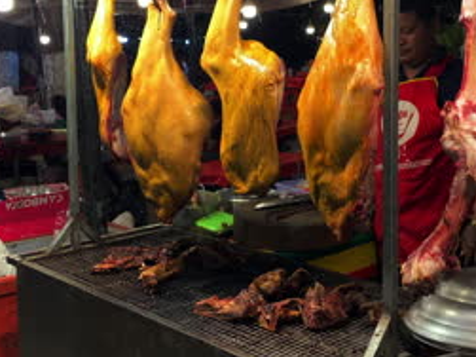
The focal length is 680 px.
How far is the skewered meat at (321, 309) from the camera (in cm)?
208.7
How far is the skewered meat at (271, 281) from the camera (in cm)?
231.1
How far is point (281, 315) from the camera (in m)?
2.137
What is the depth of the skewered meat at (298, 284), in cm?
235.7
